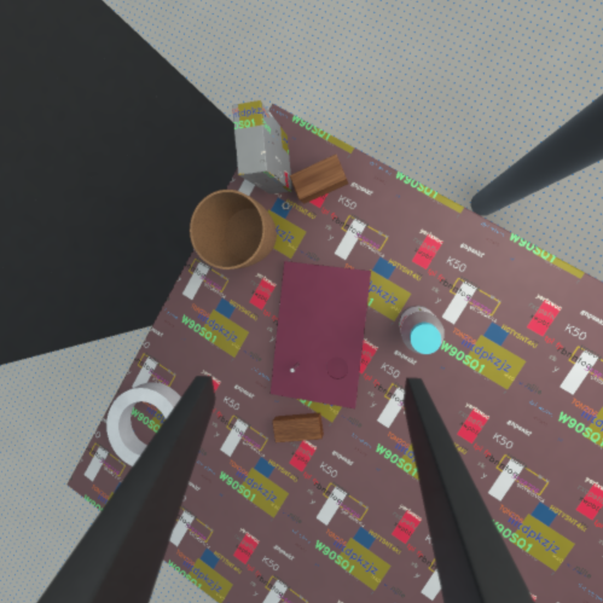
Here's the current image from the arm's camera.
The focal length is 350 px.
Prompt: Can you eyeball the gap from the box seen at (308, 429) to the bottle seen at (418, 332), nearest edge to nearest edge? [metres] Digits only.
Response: 0.154

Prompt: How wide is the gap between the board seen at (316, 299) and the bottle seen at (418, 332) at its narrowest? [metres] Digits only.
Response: 0.043

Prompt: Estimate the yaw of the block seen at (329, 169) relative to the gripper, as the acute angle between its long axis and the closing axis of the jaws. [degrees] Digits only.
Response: 23

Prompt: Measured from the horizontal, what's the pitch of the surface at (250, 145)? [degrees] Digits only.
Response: 0

